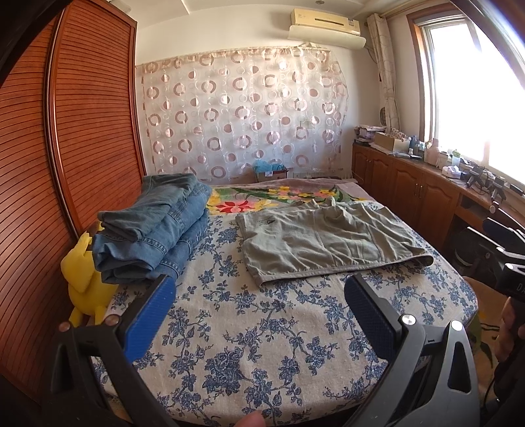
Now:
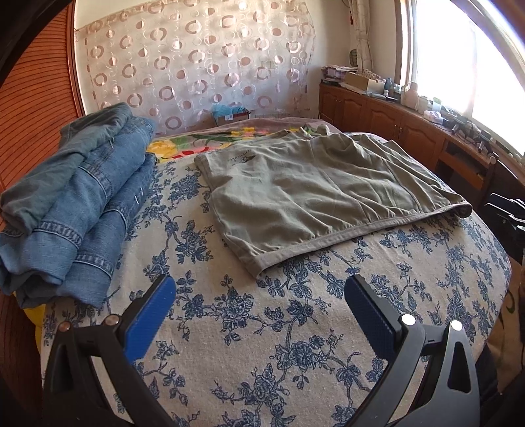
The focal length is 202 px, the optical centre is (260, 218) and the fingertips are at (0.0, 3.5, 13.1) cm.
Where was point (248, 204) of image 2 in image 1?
[263, 250]
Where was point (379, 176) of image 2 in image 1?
[358, 237]
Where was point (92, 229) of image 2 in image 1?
[172, 248]
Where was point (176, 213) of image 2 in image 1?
[221, 250]
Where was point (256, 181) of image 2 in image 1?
[271, 237]
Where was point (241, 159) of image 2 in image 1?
[265, 221]
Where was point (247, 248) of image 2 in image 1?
[257, 271]
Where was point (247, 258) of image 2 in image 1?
[256, 276]
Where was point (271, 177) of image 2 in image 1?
[282, 235]
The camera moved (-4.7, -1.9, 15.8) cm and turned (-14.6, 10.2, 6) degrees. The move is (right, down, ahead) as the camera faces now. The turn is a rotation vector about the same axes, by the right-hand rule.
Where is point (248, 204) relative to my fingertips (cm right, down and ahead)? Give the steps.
In image 1: (263, 250)
Lens distortion: small
Without the rotation = (263, 250) rotated by (14.6, -10.2, -6) degrees = (227, 200)
Parallax in x = 227 − 248 = -21 px
Pixels from centre = 227 − 260 = -33 px
Depth = (focal length × move right − pixels from centre × move ahead) ÷ parallax = (202 × (-4.7) − (-33) × 15.8) ÷ (-21) = (-949.4 − (-521.4)) ÷ (-21) = -428 ÷ (-21) = 20.4 cm
Right of the camera = (x − centre x) × depth ÷ focal length = (248 − 260) × 20.4 ÷ 202 = -1.2 cm
Down from the camera = (y − centre y) × depth ÷ focal length = (204 − 218) × 20.4 ÷ 202 = -1.4 cm
Offset = (right, down, depth) − fingertips = (-1.2, -1.4, 20.4) − (0.0, 3.5, 13.1) = (-1.2, -4.9, 7.3) cm
Between the fingers? no
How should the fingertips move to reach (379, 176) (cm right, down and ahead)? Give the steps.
In image 1: (358, 237)
Lens distortion: too large to triangulate
Estimated depth ≈ 26.6 cm
Right of the camera ≈ 18.2 cm
Down from the camera ≈ -6.4 cm
Offset = (right, down, depth) − fingertips = (18.2, -6.4, 26.6) − (0.0, 3.5, 13.1) = (18.2, -9.9, 13.5) cm
Between the fingers? no
